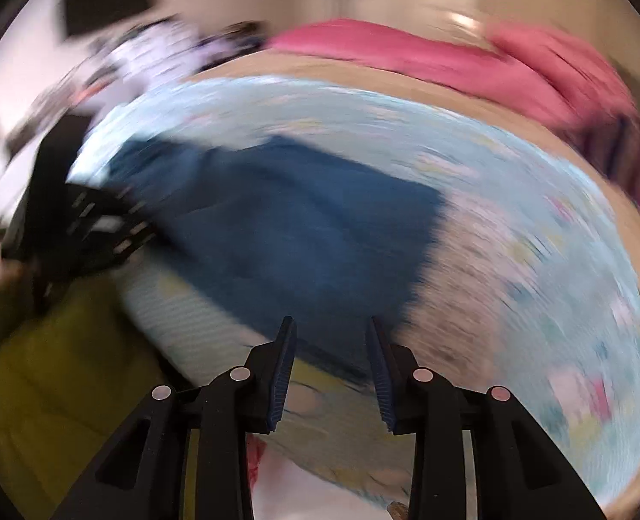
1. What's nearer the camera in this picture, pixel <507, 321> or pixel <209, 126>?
pixel <507, 321>
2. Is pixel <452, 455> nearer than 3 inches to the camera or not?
Yes
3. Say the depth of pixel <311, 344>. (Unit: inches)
6.6
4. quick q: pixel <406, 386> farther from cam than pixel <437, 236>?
No
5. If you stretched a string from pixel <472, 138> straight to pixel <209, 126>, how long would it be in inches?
19.0
